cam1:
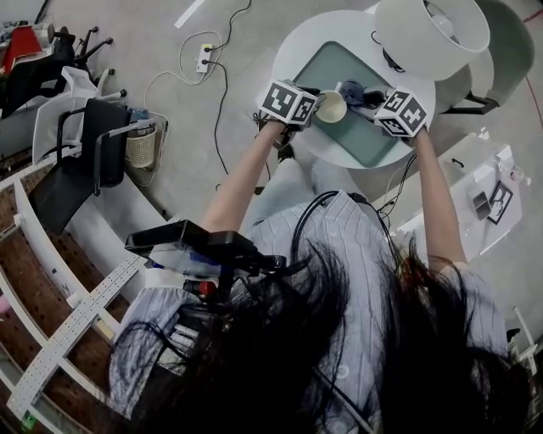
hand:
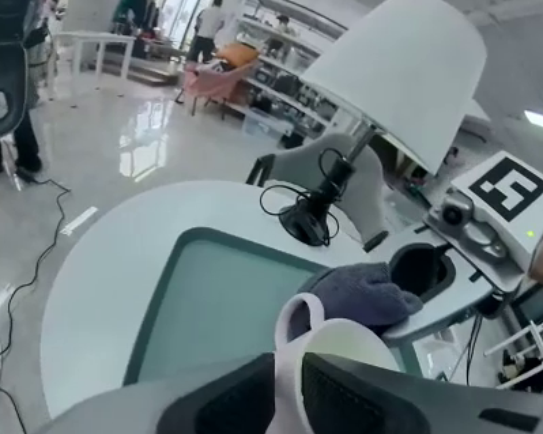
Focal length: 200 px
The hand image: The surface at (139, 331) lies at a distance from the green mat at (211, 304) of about 0.071 metres.
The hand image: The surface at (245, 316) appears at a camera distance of 0.191 metres.
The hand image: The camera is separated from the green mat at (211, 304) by 0.186 metres.
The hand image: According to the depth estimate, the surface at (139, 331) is 0.132 metres from the camera.
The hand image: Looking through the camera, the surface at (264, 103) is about 3.036 metres away.
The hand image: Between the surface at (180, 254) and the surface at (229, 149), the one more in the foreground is the surface at (180, 254).
